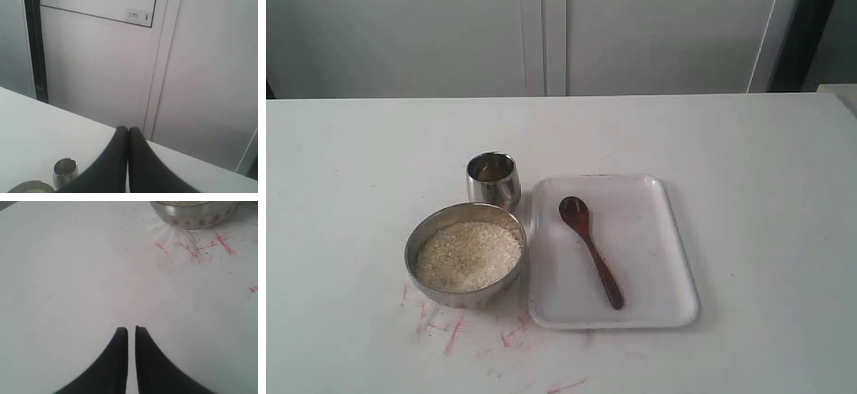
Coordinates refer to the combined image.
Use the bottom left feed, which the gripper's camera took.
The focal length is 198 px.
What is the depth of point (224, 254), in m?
0.332
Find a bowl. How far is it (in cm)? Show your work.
Location: (193, 215)
Edge pixels: (158, 216), (229, 216)
Size in the image = 229 - 158 = 71 px
True size ≈ 11.9 cm
Depth = focal length * true size / size in the image = 198 * 11.9 / 71 = 33.2 cm
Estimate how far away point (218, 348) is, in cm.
25.6
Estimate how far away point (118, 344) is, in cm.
9.4
